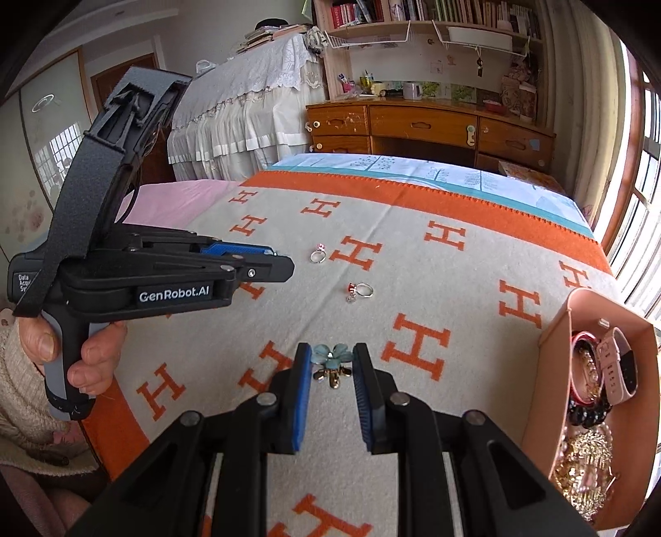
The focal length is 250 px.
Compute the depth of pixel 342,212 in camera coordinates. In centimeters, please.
About 32.4 centimeters.
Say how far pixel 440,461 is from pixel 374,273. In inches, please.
About 7.7 inches.
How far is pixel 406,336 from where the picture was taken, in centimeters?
About 18.3 centimeters.
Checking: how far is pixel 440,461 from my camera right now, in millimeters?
About 49 millimeters.
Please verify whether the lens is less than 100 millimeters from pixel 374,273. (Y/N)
N.
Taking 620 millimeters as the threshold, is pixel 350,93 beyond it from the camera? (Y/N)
Y.
